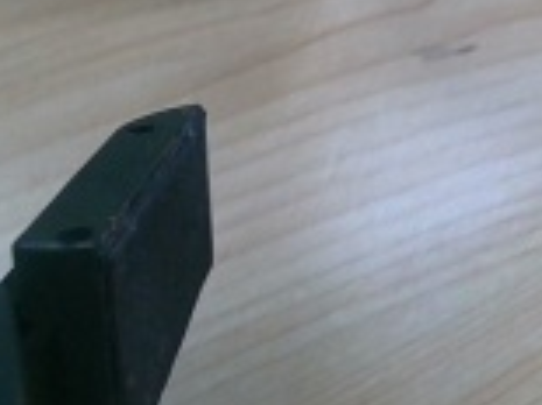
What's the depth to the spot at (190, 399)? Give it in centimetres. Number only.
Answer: 19.5
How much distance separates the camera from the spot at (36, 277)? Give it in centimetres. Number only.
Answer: 7.5
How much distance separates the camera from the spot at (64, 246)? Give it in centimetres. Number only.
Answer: 7.4
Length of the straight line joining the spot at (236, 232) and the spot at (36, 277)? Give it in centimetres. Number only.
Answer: 14.4
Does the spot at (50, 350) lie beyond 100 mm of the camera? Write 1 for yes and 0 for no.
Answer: 0
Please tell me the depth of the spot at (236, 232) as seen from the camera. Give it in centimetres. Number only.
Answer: 21.8
